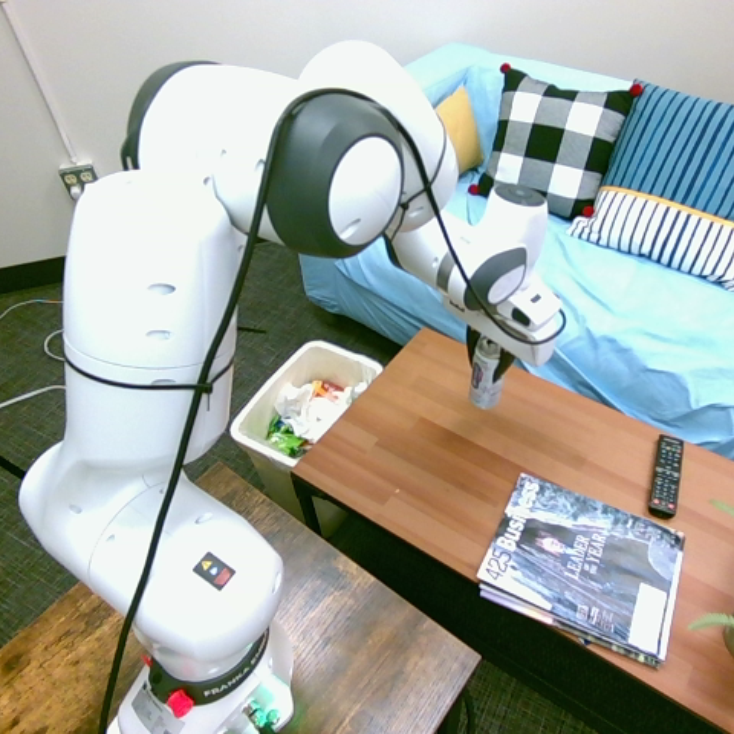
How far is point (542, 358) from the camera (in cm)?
89.2
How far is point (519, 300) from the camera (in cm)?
85.1
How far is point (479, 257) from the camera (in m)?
0.738
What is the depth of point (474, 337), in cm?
99.1
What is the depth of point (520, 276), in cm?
78.6
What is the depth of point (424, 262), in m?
0.777
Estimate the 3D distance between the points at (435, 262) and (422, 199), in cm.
22.5
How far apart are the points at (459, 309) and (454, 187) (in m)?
0.410
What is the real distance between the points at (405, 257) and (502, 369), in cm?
28.4
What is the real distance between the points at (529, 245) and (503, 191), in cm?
7.9
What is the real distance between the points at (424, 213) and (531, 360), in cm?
40.6
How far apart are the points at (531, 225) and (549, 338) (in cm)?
18.1
